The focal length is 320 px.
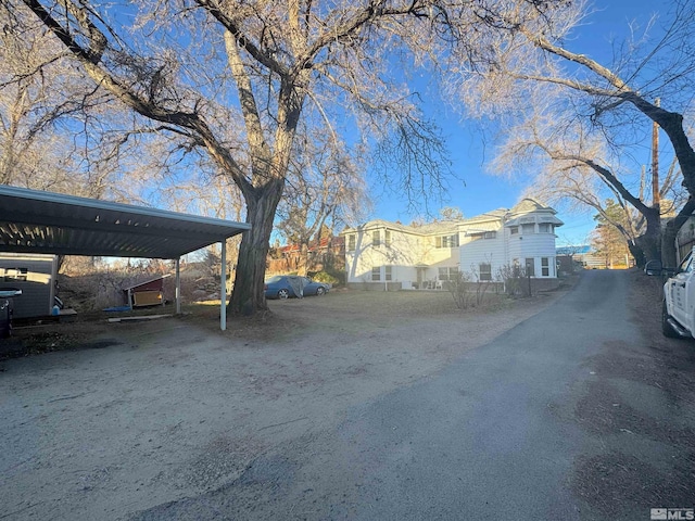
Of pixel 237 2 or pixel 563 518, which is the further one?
pixel 237 2

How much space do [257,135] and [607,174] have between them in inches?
631

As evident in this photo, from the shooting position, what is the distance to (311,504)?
2.03 meters

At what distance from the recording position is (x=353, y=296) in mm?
19531

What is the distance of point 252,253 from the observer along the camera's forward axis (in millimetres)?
8977

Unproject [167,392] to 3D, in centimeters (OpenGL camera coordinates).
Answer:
(-228, -167, -403)

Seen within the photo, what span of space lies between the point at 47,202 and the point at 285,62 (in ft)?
17.5

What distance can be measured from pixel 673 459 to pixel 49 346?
30.7 ft

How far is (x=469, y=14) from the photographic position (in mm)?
5797

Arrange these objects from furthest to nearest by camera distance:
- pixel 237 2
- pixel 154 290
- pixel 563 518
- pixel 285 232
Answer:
pixel 285 232 > pixel 154 290 > pixel 237 2 > pixel 563 518

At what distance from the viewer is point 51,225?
7215 mm

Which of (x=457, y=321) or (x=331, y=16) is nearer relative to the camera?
(x=331, y=16)

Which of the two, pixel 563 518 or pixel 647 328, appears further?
pixel 647 328

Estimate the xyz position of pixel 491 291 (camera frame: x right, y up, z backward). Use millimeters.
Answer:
(8329, -1792, -18422)

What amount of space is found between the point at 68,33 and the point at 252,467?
8226 millimetres

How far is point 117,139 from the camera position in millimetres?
9266

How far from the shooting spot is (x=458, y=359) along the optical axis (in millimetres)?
5316

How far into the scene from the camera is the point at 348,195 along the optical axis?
18.5m

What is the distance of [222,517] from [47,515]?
106 centimetres

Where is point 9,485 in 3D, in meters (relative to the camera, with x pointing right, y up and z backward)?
(-2.32, -1.54, -2.18)

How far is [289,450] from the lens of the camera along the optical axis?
265 cm

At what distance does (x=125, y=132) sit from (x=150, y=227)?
360 centimetres

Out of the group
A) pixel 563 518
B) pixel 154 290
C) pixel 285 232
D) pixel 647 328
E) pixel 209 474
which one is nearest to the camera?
pixel 563 518
